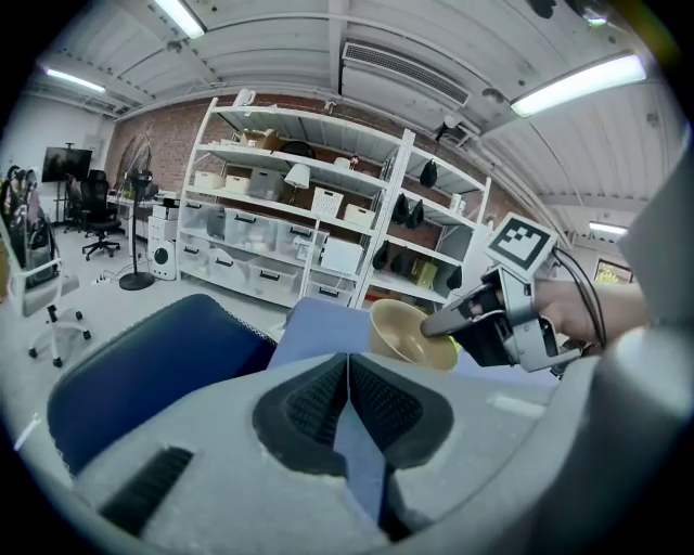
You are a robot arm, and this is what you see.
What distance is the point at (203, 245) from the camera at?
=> 1.25 meters.
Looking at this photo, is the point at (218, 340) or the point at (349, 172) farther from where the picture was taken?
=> The point at (349, 172).
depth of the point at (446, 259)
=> 1.48 meters.
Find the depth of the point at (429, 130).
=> 1.55 meters.
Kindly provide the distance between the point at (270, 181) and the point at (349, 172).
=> 0.65 meters.
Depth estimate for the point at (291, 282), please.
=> 1.40 meters.
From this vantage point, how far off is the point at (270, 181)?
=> 1.16 meters.
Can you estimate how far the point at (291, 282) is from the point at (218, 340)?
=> 1.22 meters.
